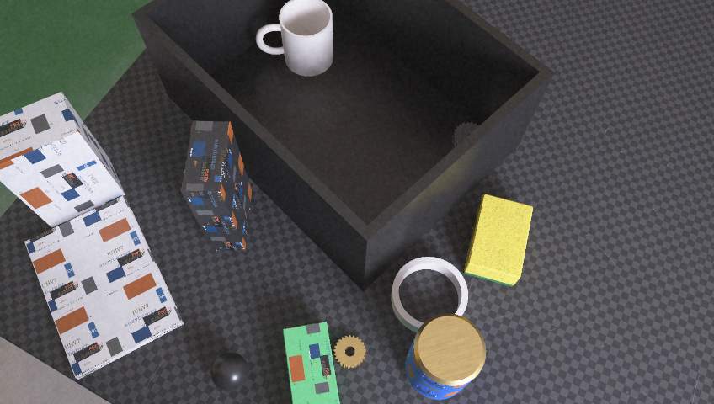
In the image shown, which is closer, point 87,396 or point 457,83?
point 457,83

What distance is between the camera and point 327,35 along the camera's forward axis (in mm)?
841

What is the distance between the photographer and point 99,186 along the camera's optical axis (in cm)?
77.2

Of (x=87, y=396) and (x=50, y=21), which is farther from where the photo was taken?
(x=50, y=21)

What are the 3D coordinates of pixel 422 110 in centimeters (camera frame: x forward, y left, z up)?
(87.6, -9.3, 13.0)

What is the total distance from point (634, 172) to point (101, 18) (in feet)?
4.856

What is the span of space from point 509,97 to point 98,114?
56.7 centimetres

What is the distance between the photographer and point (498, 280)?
76.2 cm

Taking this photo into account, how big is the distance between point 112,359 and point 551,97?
685 millimetres

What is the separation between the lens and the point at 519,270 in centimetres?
73.9

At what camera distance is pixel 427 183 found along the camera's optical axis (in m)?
0.638

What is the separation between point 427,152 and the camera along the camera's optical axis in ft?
2.777

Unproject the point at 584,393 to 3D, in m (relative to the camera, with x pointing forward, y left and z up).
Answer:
(0.715, -0.265, -0.223)

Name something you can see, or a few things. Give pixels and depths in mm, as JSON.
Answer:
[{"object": "sponge", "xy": [498, 240], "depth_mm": 756}, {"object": "box", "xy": [55, 161], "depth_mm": 692}]

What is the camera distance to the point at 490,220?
76.7 centimetres

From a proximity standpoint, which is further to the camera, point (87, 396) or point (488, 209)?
point (87, 396)

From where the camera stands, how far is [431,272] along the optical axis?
77.6 cm

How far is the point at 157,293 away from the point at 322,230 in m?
0.219
